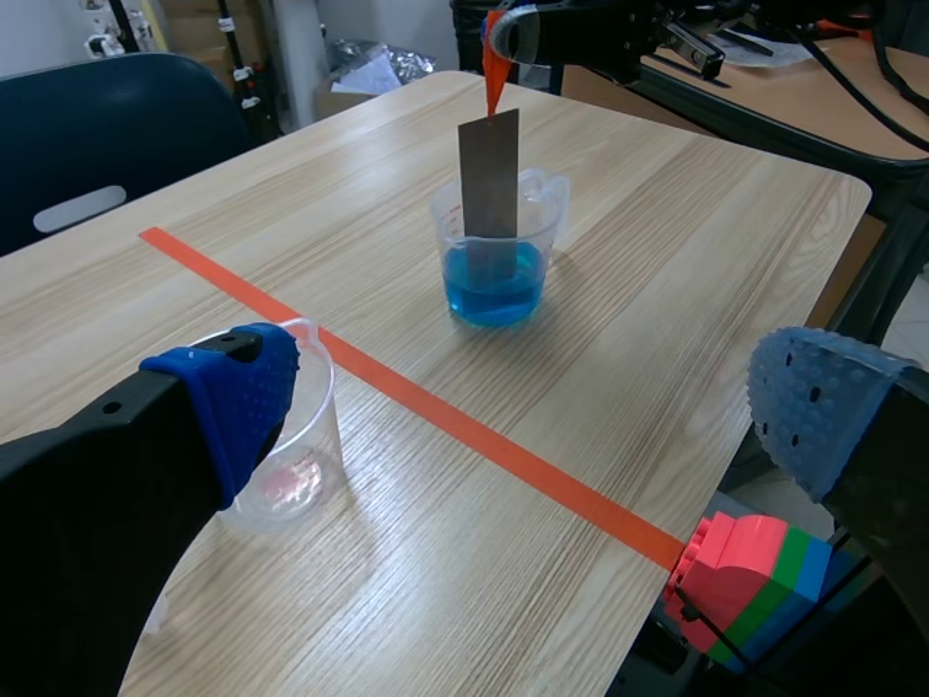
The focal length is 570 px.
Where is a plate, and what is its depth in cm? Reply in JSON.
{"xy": [489, 180], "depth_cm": 38.9}
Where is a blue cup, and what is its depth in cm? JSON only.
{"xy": [497, 262], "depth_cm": 39.3}
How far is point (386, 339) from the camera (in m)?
0.43
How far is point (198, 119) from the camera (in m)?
0.74
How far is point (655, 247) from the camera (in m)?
0.52
